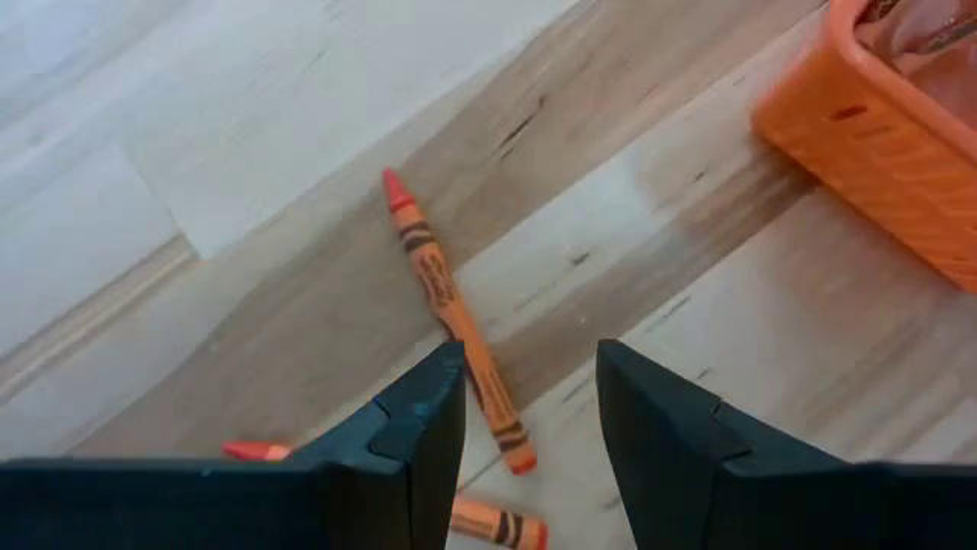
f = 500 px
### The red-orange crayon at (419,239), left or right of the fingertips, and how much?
Left by 3.1 cm.

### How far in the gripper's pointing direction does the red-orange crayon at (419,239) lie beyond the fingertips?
3.9 cm.

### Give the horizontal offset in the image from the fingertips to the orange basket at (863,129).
Right by 7.4 cm.

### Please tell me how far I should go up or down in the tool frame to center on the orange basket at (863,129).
Up by 4.9 cm.

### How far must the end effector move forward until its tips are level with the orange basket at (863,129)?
1.9 cm.

